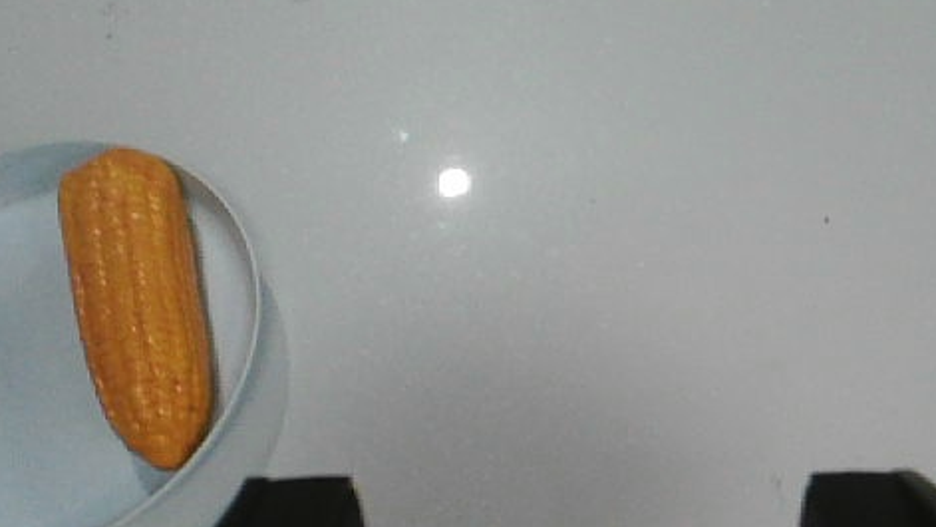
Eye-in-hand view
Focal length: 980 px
Q: If the left and right halves of the photo were swapped, would the corn end up in the left half?
A: no
Q: If you covered the left half of this photo with your hand, would most of the corn still be visible?
A: no
